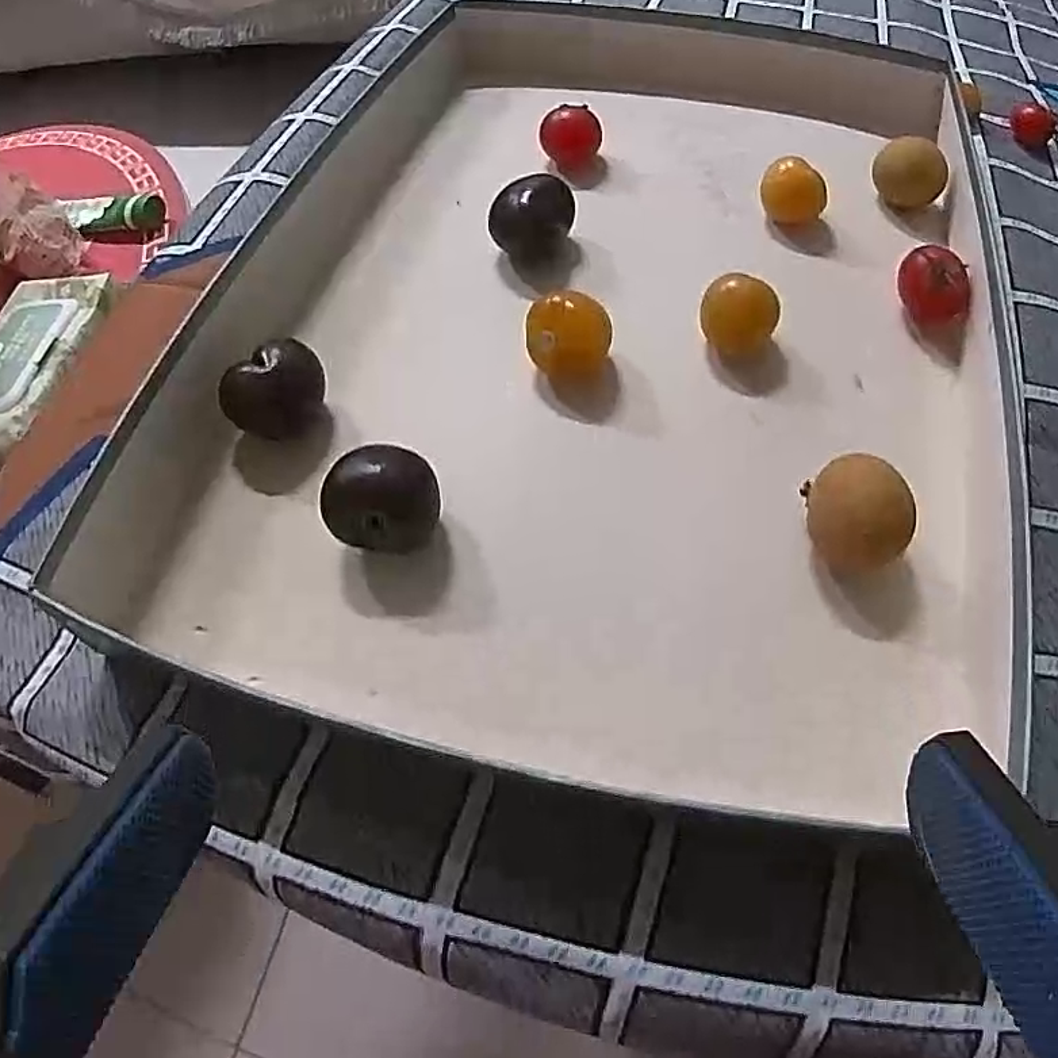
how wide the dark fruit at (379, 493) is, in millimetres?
28

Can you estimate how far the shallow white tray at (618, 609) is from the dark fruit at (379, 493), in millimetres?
60

